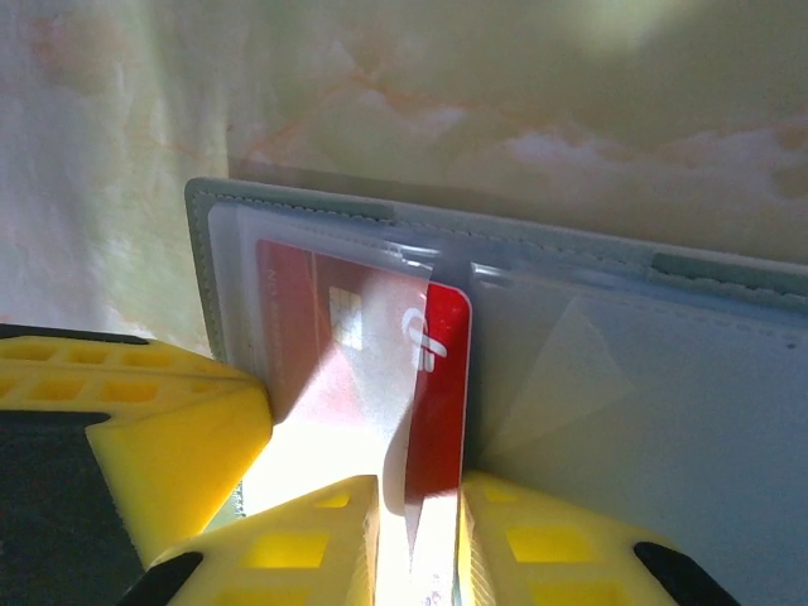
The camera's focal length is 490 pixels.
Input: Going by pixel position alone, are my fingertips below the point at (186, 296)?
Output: Yes
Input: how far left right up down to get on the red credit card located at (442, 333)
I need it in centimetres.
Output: Right: 0.4 centimetres, then up: 3.3 centimetres
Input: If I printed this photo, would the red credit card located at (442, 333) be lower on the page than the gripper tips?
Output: No
